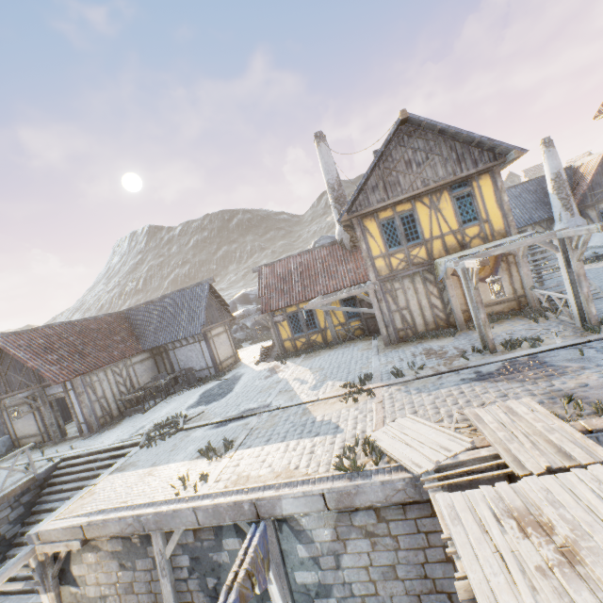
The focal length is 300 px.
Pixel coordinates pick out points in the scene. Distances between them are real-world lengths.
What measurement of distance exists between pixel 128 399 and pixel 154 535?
11611 mm

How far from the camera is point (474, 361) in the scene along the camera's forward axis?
916 centimetres

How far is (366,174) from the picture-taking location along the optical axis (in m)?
12.0

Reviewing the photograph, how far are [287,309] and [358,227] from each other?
6.65 m

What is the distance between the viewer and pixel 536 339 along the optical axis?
898 centimetres

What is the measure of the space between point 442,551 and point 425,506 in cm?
77

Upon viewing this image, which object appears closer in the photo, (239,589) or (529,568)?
(529,568)

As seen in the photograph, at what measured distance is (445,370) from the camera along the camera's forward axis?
29.6 ft

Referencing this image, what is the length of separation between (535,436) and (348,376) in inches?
268

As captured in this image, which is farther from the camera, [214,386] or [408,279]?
[214,386]

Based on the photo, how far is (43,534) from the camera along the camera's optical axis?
24.5 feet

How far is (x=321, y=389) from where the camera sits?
35.8ft

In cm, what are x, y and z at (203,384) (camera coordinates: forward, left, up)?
(1775, 574, -491)

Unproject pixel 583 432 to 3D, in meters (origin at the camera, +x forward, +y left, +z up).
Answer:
(4.90, -4.58, -2.14)

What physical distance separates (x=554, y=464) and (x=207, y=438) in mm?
8968

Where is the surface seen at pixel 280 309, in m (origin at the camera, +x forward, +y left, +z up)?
(17.78, 1.25, -0.47)

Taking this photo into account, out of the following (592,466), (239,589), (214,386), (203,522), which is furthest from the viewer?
(214,386)

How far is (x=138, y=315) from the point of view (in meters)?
21.0

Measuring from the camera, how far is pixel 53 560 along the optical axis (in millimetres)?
7598

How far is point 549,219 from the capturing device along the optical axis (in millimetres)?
21094

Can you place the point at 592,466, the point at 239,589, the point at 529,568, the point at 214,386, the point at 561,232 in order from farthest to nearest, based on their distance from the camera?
1. the point at 214,386
2. the point at 561,232
3. the point at 239,589
4. the point at 592,466
5. the point at 529,568

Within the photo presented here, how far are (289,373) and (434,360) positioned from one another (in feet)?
21.8

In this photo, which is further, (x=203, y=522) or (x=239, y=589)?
(x=203, y=522)
